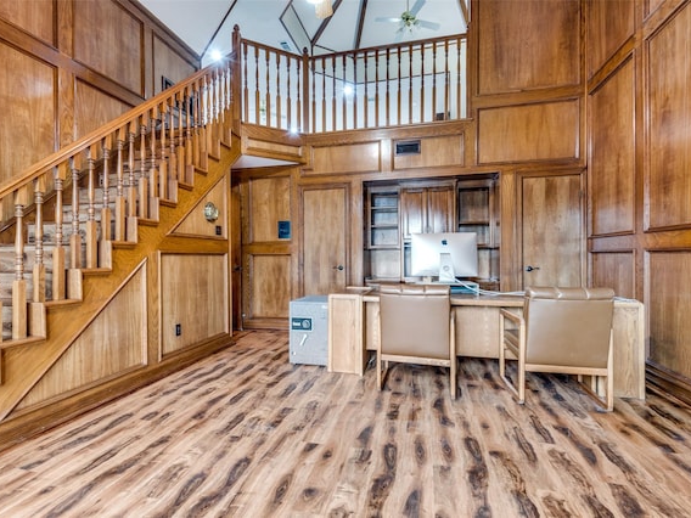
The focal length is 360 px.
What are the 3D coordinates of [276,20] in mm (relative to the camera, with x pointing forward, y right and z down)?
(6432, -1244, -4285)

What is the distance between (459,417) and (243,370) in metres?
2.00

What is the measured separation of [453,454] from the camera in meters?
2.00

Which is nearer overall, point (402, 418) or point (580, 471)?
point (580, 471)

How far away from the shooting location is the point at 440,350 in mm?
2781

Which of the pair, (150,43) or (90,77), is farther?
(150,43)

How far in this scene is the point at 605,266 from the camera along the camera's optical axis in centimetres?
397

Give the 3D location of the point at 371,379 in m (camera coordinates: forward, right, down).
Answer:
(3.21, 0.23, 1.07)

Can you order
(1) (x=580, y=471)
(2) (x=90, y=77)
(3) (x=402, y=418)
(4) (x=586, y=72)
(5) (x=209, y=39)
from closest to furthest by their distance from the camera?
1. (1) (x=580, y=471)
2. (3) (x=402, y=418)
3. (2) (x=90, y=77)
4. (4) (x=586, y=72)
5. (5) (x=209, y=39)

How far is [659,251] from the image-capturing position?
302 centimetres

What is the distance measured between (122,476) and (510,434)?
216 centimetres

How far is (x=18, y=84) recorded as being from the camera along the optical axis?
2.98 m

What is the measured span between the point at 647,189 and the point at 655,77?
36.1 inches

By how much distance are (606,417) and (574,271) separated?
2405 millimetres

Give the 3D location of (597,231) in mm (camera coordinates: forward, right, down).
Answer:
(4120, 2808, -305)

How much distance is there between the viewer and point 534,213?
15.0 feet

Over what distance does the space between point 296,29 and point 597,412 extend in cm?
763

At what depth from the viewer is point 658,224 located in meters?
3.02

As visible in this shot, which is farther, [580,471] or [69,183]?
[69,183]

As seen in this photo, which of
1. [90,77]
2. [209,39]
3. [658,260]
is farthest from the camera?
[209,39]

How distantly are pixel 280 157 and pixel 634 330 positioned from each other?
4.16 meters

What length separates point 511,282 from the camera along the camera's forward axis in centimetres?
460

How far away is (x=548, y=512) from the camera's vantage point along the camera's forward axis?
1556 millimetres
